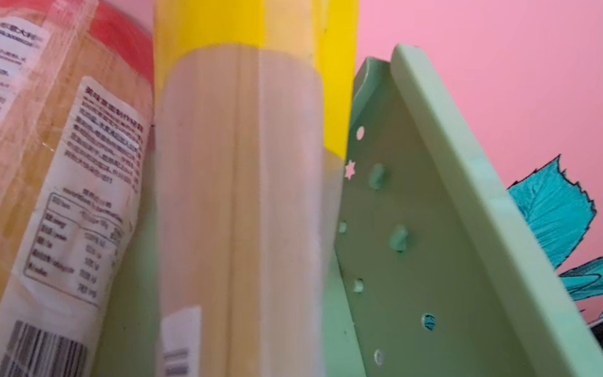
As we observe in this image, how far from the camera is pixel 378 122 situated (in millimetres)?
190

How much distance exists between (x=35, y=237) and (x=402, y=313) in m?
0.125

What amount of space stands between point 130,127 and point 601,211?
0.471m

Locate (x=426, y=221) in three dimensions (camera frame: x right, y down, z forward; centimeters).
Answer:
(4.1, 1.1, 15.4)

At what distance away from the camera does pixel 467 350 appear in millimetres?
131

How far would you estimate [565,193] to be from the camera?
0.442 metres

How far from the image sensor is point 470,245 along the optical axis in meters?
0.134

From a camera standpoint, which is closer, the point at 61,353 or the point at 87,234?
the point at 61,353

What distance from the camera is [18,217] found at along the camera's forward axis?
112 millimetres

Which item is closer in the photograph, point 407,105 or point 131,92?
point 407,105

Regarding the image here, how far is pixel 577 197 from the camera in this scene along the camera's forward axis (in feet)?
1.476

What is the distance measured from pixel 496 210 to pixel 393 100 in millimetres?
71

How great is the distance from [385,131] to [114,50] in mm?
126

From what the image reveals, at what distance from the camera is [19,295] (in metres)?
0.100

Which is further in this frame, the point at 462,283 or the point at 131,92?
the point at 131,92

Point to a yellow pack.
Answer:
(237, 240)

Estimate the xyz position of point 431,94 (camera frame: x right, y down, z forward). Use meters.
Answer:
(0.043, -0.030, 0.156)

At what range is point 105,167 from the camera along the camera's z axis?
148 millimetres
